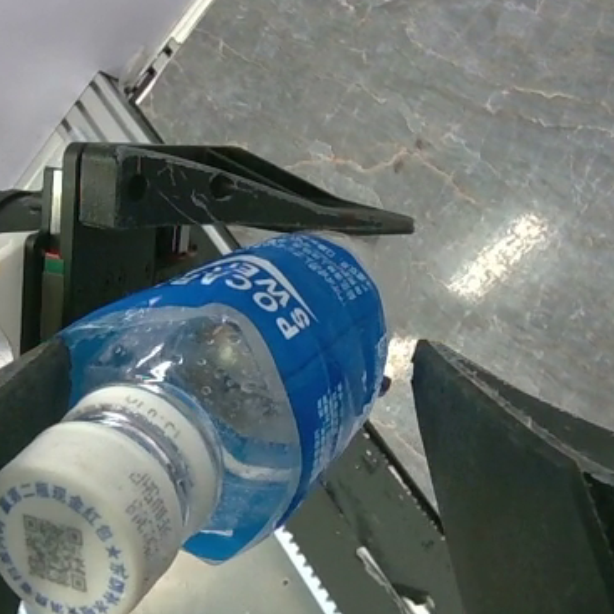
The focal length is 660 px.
[request] Does the white cap located at x=87, y=519 measure less than 80 mm from side to side? Yes or no?
[reply] yes
[request] Please determine how far apart the white cap located at x=87, y=519 and the printed code located at x=54, y=544 are. [mm] Use a full sentence.
[reply] The straight-line distance between the white cap located at x=87, y=519 and the printed code located at x=54, y=544 is 8 mm.
[request] What distance is the printed code located at x=54, y=544 from the camera at? [mm] Use a full sentence.
[reply] The camera depth at the printed code located at x=54, y=544 is 95 mm.
[request] Guess how far the white cap located at x=87, y=519 is from the lens. [mm] Use a full sentence.
[reply] From where the picture was taken, the white cap located at x=87, y=519 is about 92 mm away.
